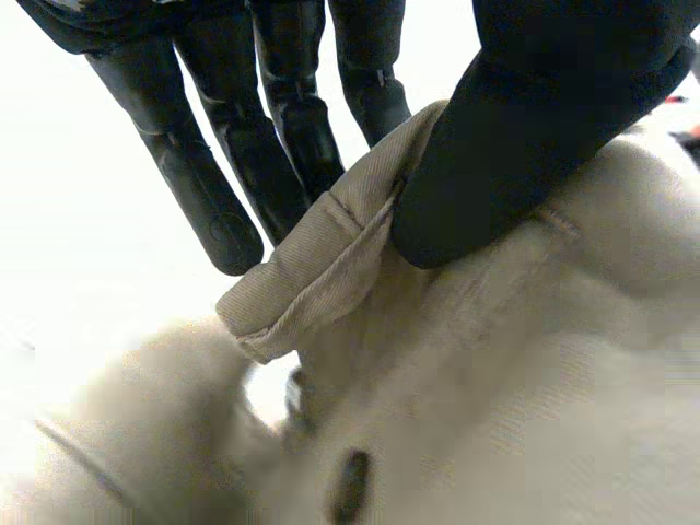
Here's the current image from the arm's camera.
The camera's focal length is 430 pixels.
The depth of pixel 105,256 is 61 cm.
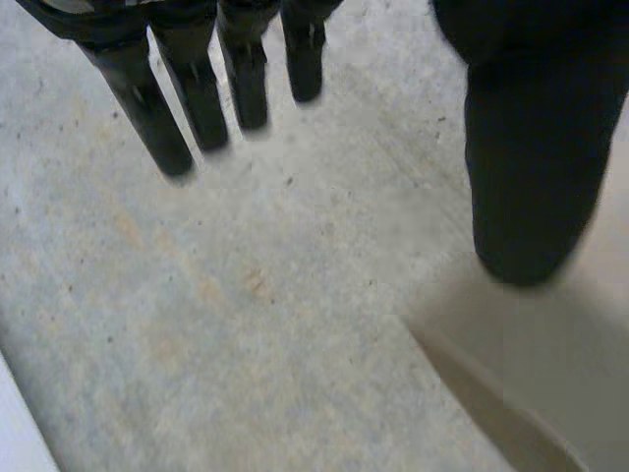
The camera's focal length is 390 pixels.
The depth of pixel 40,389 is 49 cm.
